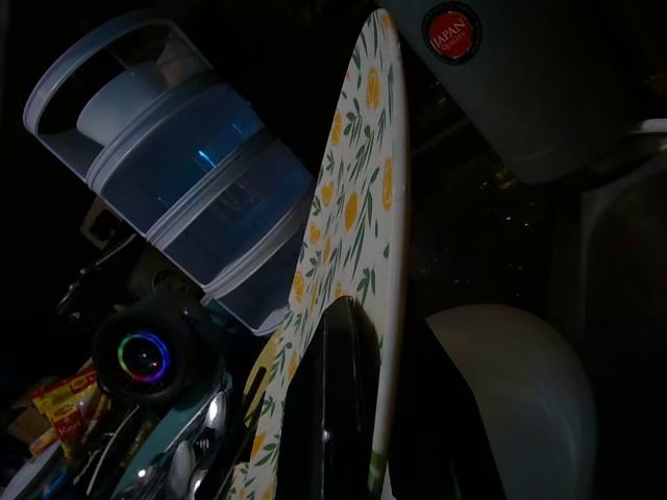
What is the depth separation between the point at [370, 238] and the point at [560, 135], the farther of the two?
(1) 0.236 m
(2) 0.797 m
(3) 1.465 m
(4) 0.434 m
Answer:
1
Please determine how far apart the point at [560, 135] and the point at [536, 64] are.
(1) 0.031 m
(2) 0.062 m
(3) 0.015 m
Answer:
2
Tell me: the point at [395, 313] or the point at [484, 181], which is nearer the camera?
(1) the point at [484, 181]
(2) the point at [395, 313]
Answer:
2
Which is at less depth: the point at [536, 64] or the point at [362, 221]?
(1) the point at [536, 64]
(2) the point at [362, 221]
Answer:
2
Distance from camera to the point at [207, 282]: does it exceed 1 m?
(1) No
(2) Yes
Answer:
1
